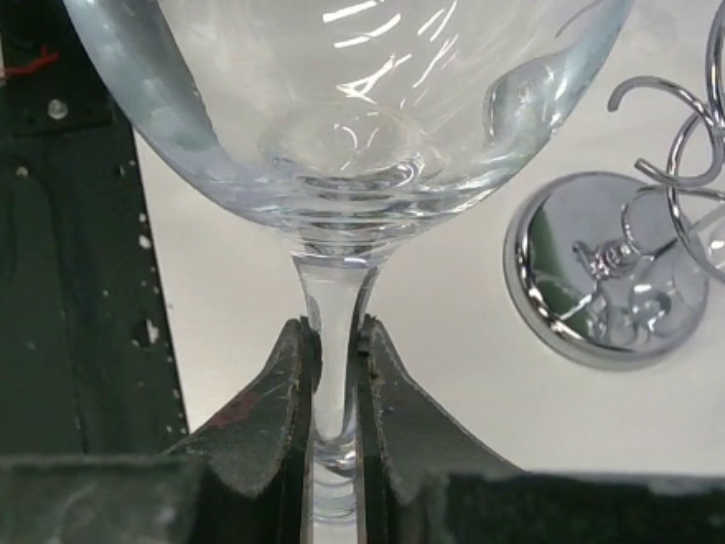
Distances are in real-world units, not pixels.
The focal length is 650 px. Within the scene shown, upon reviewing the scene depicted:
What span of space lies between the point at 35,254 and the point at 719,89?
40.3 cm

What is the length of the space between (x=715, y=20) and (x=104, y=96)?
0.396 meters

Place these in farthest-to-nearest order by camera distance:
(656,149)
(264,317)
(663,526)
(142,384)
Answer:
(656,149) > (264,317) > (142,384) > (663,526)

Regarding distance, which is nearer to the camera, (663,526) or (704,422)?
(663,526)

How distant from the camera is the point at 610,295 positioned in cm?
44.8

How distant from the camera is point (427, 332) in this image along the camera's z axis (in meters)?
0.444

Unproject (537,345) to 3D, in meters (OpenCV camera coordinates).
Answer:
(0.121, 0.050, 0.449)

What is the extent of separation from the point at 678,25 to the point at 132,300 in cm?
50.9

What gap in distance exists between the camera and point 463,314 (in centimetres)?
45.1

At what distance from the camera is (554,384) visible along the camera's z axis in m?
0.441

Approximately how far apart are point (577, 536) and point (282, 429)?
5.8 cm

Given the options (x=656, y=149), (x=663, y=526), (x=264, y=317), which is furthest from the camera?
(x=656, y=149)

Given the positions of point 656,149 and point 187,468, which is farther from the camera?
point 656,149

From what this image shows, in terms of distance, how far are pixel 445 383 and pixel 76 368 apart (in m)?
0.238

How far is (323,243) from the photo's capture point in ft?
0.373

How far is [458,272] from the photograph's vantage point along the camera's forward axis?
18.12 inches

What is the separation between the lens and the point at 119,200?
0.448 m

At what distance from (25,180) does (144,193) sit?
8.1 centimetres

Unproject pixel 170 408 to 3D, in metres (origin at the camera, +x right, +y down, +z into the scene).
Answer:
(-0.121, 0.085, 0.407)

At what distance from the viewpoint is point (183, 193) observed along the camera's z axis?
1.500 feet

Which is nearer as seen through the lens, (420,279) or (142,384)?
(142,384)

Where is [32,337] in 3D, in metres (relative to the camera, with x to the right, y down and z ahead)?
(-0.211, 0.041, 0.409)

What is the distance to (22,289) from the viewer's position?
1.372ft
